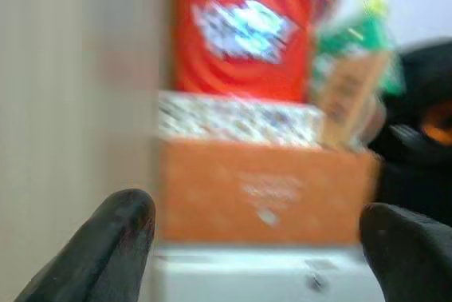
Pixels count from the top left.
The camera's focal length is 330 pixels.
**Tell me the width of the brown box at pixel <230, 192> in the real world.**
134 millimetres.

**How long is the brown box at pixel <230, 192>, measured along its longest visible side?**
276 millimetres.

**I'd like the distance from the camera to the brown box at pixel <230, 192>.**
421 millimetres.

